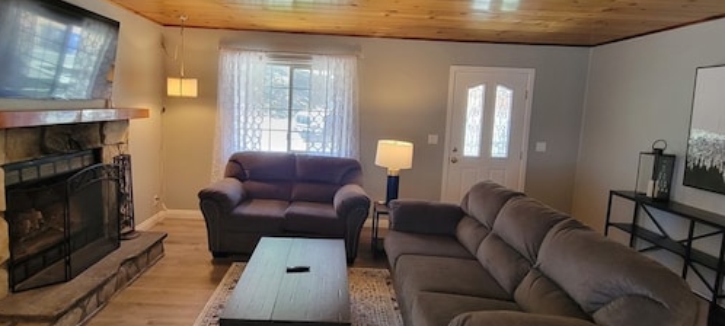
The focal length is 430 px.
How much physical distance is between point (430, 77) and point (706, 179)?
272 centimetres

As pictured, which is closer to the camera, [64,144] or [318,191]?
[64,144]

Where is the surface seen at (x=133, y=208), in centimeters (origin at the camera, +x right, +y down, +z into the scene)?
(-216, 43, 396)

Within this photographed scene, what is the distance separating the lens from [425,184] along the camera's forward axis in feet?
17.3

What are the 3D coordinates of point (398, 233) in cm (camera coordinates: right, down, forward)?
(27, 55, 341)

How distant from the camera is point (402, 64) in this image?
5.03 meters

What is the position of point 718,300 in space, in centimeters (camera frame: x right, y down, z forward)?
(256, 99, 326)

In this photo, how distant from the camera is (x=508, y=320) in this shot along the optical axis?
1661 millimetres

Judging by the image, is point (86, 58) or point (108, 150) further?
point (108, 150)

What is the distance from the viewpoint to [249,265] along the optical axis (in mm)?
2603

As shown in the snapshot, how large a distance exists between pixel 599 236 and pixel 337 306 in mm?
1331

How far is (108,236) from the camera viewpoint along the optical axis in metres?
3.50

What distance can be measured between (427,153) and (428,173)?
25 cm

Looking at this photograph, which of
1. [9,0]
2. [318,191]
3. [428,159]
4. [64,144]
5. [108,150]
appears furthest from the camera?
[428,159]

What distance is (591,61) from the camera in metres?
5.16

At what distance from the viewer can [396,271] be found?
284 cm

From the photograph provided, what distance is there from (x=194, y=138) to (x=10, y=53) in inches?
105

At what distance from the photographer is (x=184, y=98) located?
16.0 feet

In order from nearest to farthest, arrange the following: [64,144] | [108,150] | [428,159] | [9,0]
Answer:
[9,0] < [64,144] < [108,150] < [428,159]

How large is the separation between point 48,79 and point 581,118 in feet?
17.5

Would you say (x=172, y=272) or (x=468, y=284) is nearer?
(x=468, y=284)

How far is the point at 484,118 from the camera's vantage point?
17.0ft

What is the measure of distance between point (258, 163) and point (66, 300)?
2.19 meters
